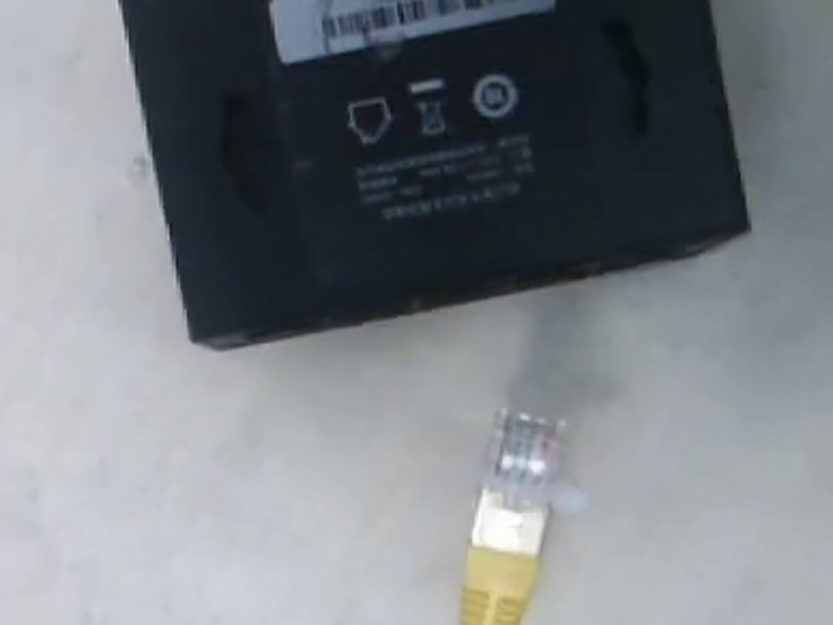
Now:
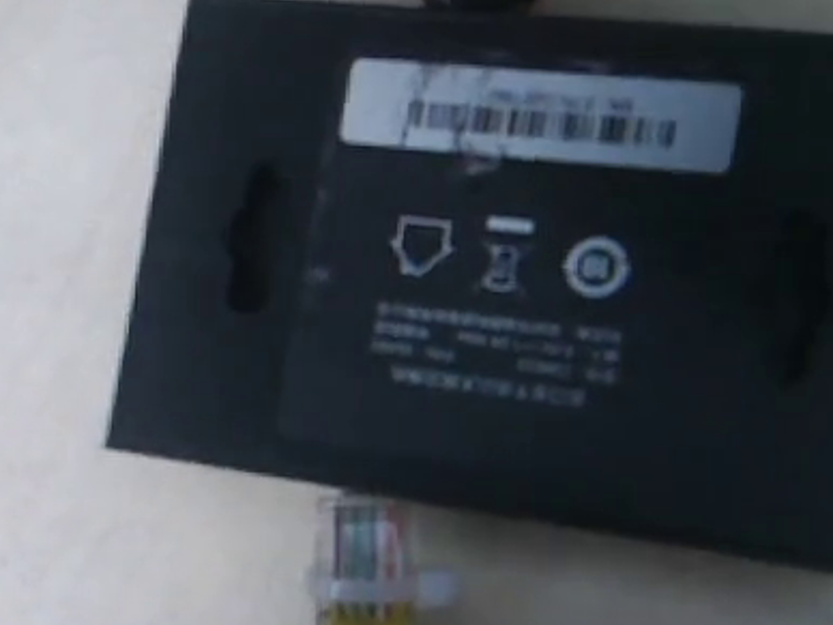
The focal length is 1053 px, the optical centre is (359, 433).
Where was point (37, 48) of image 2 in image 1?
out of view
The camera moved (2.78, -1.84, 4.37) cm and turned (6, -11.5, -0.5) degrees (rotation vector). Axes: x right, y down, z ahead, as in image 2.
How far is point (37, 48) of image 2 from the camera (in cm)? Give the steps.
In image 1: out of view, so can't triangulate
Depth ≈ 14.7 cm
